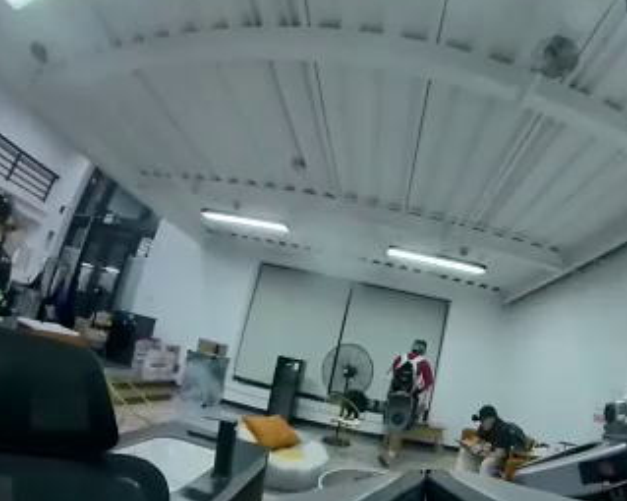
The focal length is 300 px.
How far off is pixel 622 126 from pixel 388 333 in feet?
13.853

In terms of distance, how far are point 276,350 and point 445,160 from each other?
4027 mm

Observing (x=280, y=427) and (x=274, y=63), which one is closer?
(x=274, y=63)

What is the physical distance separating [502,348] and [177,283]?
5975 millimetres

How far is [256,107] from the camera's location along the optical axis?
260.6 centimetres

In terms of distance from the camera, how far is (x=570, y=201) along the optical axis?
2.070 meters

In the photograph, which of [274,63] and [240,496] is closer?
[240,496]

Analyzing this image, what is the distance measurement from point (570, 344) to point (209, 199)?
16.094 ft

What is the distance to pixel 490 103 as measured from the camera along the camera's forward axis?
1.720 m

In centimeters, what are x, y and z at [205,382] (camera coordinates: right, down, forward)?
(-181.2, 197.1, 459.7)

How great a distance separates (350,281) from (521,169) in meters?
3.451

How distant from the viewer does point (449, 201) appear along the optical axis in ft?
9.469

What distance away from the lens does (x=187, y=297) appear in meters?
5.624

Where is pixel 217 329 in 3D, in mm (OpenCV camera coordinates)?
(-1720, 1298, 5296)

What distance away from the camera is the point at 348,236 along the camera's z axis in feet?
14.787

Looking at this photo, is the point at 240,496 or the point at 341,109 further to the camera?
the point at 341,109

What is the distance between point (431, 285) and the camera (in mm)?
4748

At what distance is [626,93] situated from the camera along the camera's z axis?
1.102m

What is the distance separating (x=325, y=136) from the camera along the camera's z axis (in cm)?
268.7

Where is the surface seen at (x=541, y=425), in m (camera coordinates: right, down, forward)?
(2.618, 2.037, 2.402)

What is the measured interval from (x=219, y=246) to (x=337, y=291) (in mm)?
2352

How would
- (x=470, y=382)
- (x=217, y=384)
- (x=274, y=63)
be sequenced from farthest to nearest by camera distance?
(x=217, y=384) → (x=470, y=382) → (x=274, y=63)

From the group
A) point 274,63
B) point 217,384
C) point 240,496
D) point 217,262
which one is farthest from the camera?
point 217,262
